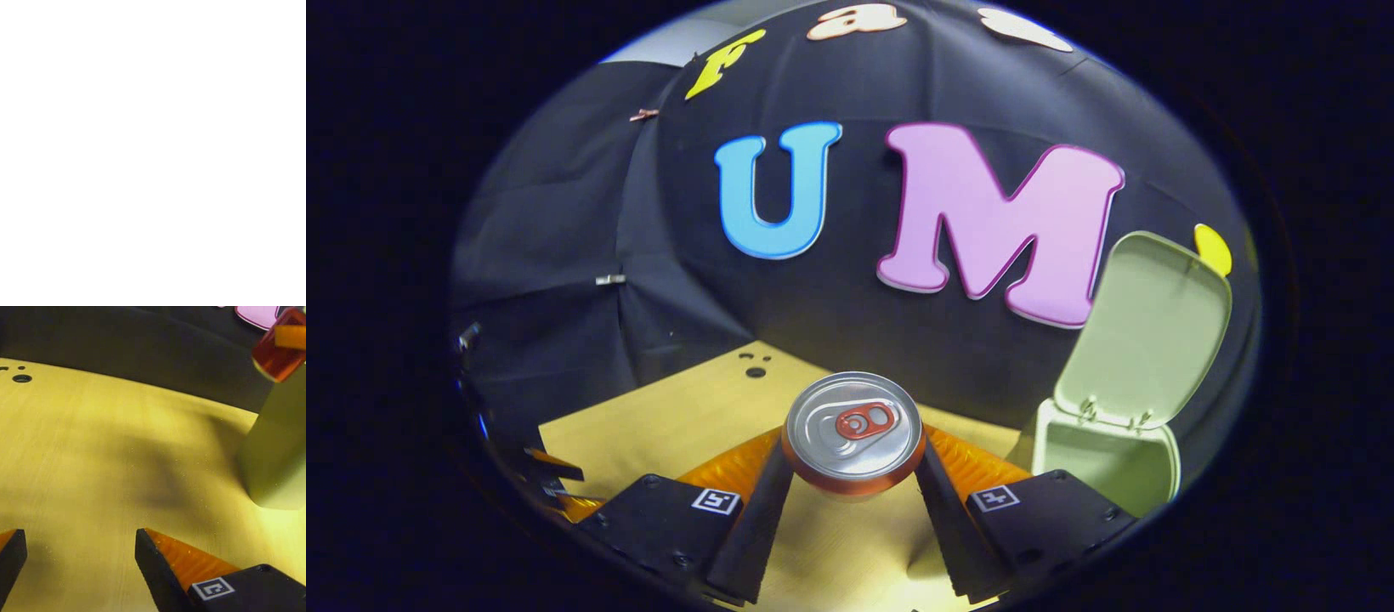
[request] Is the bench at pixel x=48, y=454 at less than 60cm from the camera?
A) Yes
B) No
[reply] A
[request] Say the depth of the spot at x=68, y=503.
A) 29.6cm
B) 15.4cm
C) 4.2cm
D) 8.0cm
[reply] A
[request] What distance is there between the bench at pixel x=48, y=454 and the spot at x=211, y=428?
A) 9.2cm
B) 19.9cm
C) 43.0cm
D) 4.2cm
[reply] C
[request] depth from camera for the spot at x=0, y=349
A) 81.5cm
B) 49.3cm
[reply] B
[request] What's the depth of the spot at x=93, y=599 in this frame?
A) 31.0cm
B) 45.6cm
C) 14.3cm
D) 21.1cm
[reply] D
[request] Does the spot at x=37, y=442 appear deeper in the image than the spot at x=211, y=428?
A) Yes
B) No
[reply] B
